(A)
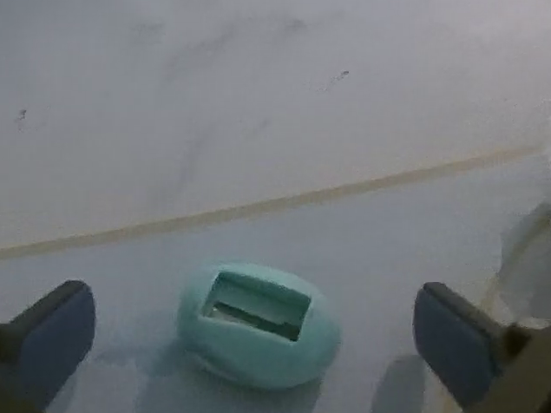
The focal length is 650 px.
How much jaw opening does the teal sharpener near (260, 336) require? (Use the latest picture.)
0.039 m.
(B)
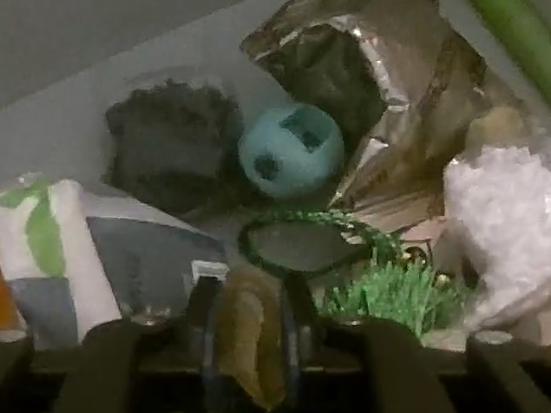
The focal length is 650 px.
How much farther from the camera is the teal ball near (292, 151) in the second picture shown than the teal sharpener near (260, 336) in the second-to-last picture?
0.043 m.
